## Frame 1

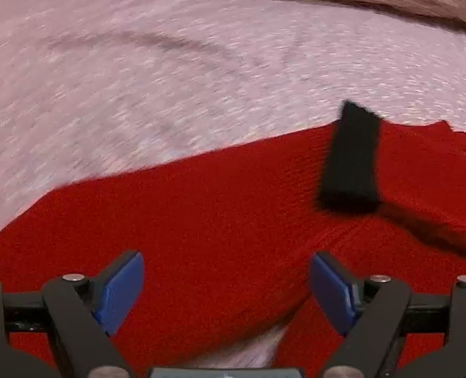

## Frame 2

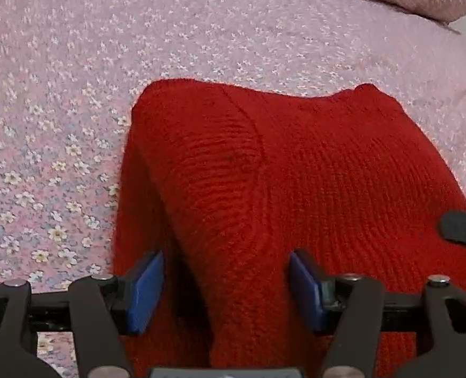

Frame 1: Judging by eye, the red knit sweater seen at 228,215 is 24.3 centimetres from the camera.
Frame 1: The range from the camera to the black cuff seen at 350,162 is 27.8 centimetres.
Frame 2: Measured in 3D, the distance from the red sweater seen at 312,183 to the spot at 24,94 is 23.5 centimetres.
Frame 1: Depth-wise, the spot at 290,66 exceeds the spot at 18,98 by 9.7 centimetres.
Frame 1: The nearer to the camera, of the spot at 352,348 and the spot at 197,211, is the spot at 352,348.
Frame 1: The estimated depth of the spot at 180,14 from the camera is 48.8 centimetres.
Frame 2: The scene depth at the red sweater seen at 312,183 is 18.7 centimetres.
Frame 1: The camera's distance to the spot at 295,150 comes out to 29.0 centimetres.
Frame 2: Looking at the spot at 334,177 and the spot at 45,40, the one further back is the spot at 45,40.
